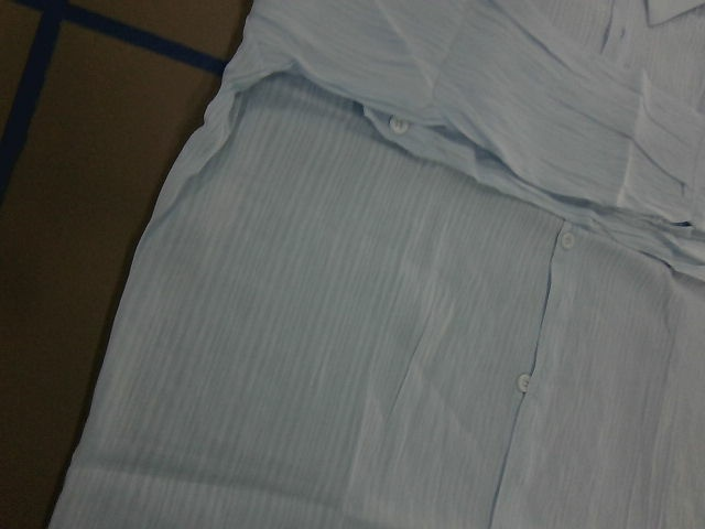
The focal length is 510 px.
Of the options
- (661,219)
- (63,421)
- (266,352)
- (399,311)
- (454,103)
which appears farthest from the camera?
(661,219)

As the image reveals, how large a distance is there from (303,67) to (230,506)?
9.86 inches

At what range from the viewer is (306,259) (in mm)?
299

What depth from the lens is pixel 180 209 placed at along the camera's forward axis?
0.273m

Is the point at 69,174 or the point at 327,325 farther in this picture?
the point at 327,325

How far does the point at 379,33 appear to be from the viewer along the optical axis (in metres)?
0.327

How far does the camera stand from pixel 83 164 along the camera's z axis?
257 millimetres

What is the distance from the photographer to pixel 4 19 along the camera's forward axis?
0.248 metres

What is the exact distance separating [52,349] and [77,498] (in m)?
0.073

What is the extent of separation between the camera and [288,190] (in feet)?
0.978

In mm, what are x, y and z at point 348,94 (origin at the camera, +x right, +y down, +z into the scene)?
(-3, -106, 314)

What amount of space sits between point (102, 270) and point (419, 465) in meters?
0.215

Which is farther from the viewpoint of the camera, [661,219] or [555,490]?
[661,219]

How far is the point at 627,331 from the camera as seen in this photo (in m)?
0.399

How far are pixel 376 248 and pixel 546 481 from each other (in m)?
0.203

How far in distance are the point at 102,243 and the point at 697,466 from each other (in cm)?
47.0

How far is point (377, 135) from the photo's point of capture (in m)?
0.322

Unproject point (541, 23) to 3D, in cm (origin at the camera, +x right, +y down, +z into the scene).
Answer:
(14.1, -18.3, 38.3)

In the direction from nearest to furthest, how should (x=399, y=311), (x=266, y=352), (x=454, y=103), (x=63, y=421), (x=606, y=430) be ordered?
(x=63, y=421)
(x=266, y=352)
(x=399, y=311)
(x=454, y=103)
(x=606, y=430)

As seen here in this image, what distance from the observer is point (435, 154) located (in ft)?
1.103

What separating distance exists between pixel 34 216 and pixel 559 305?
33.2 centimetres

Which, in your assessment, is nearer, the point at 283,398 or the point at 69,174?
the point at 69,174

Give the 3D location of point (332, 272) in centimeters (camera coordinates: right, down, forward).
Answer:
(-1.2, 0.3, 30.5)
